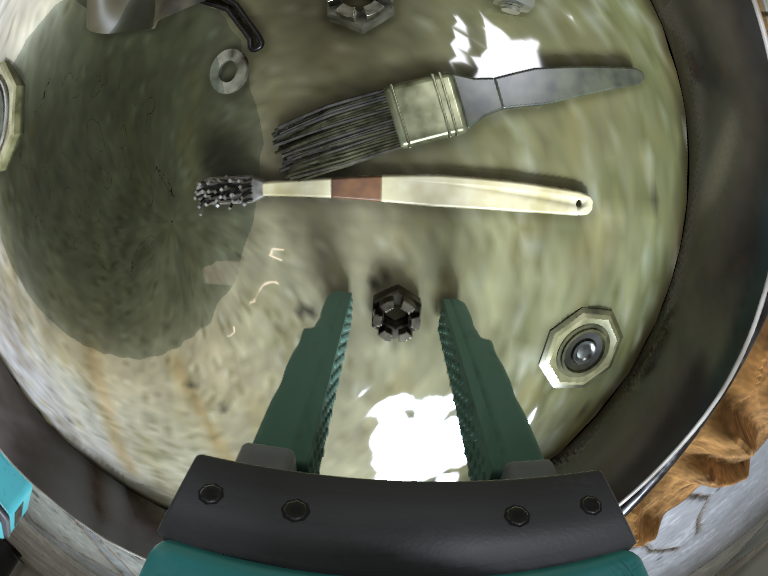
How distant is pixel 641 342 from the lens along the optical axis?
0.180 m

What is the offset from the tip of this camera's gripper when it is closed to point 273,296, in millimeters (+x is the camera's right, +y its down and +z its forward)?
(-60, -7, 4)

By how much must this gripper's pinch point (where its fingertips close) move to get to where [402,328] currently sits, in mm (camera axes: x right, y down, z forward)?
(3, 8, -3)

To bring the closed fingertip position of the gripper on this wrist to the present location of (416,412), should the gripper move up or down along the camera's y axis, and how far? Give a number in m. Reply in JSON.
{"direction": "down", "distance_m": 0.060}

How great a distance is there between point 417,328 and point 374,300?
0.023m

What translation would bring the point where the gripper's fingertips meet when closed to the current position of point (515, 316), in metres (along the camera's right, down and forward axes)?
(0.061, 0.003, 0.006)

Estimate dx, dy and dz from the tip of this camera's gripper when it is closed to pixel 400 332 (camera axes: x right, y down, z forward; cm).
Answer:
(0.2, 0.9, -0.6)

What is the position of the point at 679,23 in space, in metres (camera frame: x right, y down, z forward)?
(0.148, -0.132, 0.101)

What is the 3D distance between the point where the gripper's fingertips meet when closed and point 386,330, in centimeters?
1.1

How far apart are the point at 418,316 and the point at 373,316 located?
2.0cm

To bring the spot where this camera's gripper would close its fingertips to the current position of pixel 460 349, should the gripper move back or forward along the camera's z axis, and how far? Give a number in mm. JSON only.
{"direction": "back", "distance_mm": 45}

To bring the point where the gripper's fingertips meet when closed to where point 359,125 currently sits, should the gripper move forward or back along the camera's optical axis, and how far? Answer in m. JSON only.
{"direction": "back", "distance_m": 0.034}

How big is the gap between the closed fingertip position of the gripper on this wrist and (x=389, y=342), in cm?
2.0

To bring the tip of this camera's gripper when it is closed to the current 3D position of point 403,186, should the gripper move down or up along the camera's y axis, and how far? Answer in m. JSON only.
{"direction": "up", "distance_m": 0.053}

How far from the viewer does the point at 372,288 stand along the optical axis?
0.553ft

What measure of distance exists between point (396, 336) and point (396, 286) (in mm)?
23

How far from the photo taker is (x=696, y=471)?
0.750ft

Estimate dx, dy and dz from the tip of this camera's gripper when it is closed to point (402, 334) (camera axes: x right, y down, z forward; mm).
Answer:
(3, 10, -8)

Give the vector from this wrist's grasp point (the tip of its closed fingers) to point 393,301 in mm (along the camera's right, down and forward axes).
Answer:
(-2, -5, -13)

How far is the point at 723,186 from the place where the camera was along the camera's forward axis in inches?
4.76
